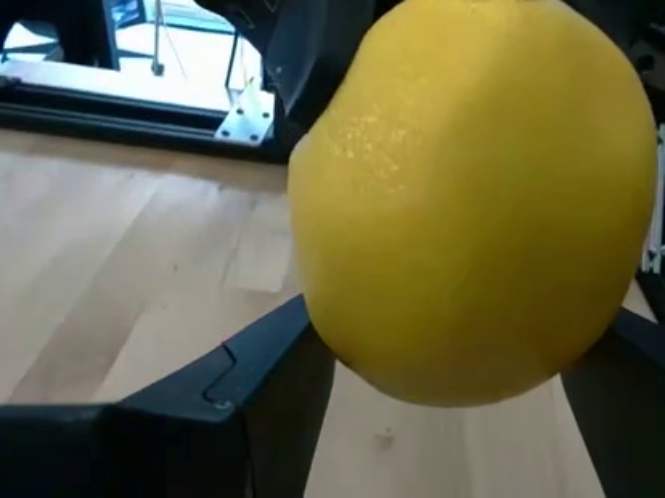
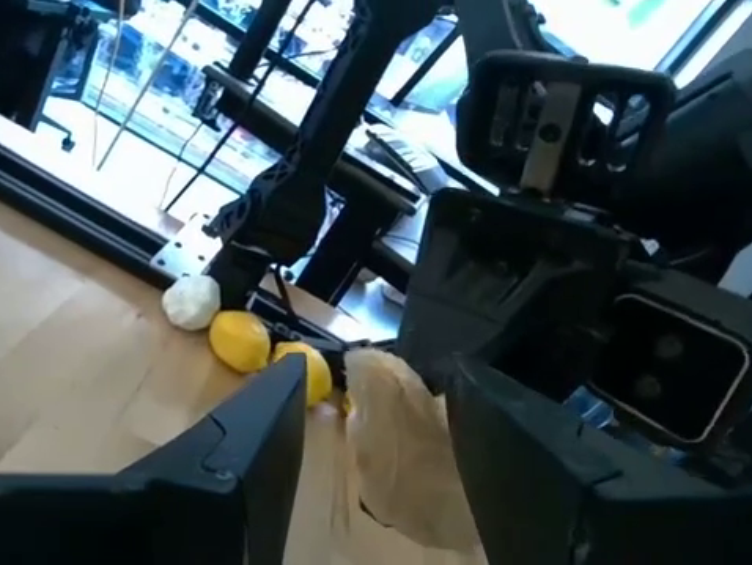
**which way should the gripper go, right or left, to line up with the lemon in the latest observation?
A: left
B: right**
A

